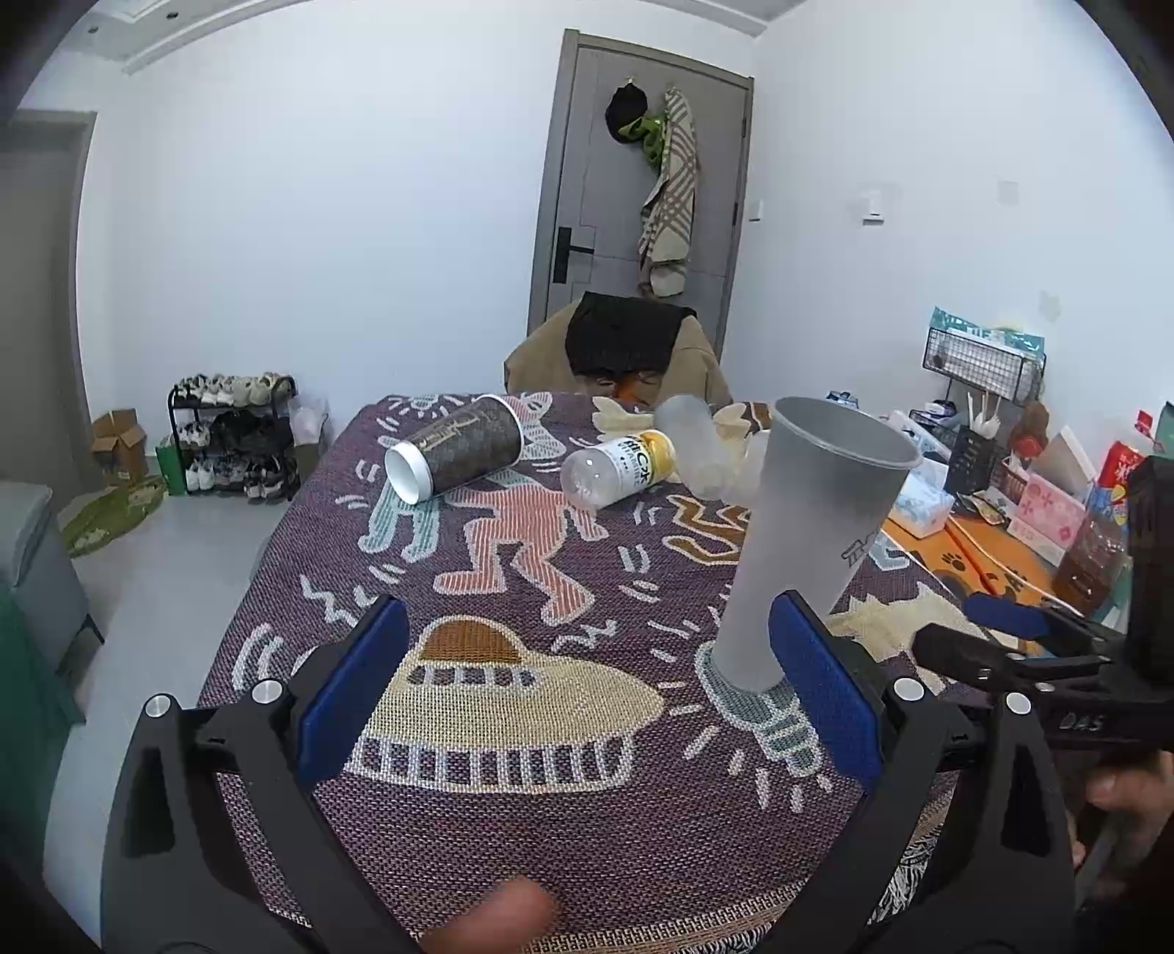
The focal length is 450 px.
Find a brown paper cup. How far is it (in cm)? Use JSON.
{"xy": [459, 448], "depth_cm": 43.7}
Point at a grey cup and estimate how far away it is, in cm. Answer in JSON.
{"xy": [808, 536], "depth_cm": 19.7}
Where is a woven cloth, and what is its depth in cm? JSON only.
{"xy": [514, 830], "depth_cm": 17.0}
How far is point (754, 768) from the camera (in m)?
0.212
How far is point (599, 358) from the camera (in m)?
1.164
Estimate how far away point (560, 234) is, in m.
1.662
